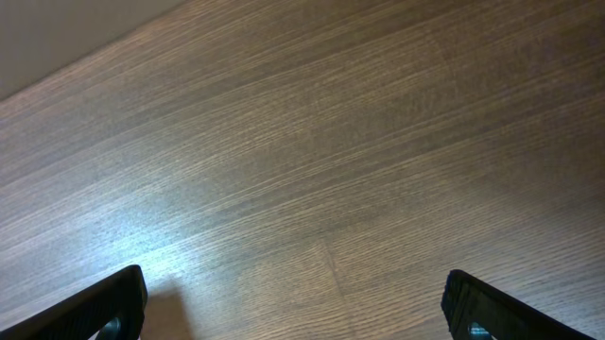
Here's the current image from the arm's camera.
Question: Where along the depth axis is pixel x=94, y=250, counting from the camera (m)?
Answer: 0.326 meters from the camera.

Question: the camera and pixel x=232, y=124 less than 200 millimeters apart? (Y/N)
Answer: N.

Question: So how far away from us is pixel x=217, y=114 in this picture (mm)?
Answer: That's 316 millimeters.

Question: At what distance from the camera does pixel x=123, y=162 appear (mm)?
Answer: Maybe 329 millimeters.

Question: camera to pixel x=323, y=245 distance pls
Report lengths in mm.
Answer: Looks like 290 millimeters.

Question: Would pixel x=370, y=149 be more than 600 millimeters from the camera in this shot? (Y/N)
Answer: N.

